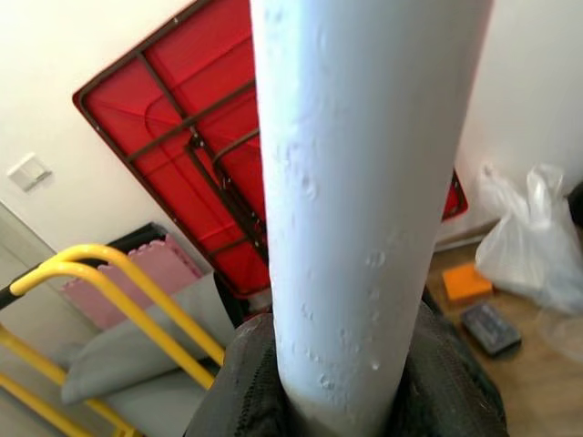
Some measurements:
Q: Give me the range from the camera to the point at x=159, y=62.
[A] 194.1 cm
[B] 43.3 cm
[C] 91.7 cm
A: [C] 91.7 cm
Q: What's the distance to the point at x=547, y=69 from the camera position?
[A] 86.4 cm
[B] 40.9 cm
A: [A] 86.4 cm
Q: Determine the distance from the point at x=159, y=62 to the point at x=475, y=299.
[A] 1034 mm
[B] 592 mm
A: [A] 1034 mm
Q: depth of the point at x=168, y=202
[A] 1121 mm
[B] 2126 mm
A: [A] 1121 mm
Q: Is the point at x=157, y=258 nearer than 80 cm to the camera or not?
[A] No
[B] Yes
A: [A] No
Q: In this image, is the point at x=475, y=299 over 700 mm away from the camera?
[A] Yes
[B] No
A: [A] Yes
